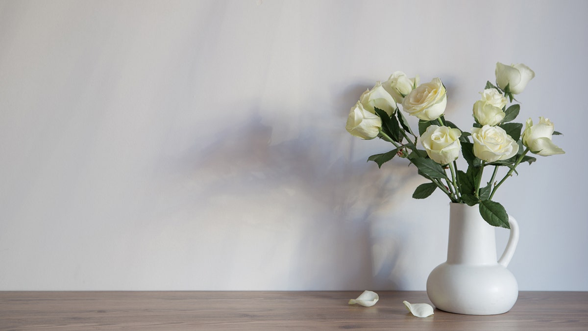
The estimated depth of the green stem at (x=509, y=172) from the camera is 1.3 m.
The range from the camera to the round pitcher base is 1.3 m.
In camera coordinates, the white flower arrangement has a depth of 1.2 m.
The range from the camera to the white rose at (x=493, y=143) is 1.2 m.
